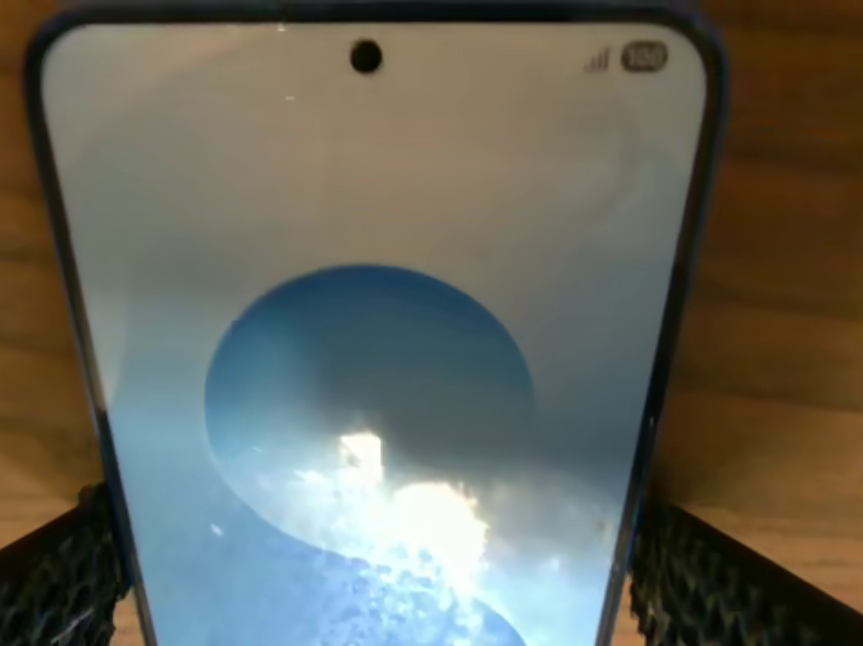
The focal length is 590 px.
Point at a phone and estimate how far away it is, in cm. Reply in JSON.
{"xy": [374, 190], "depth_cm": 6.8}
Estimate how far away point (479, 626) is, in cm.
9.2
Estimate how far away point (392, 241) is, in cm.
7.1
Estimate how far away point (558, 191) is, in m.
0.069
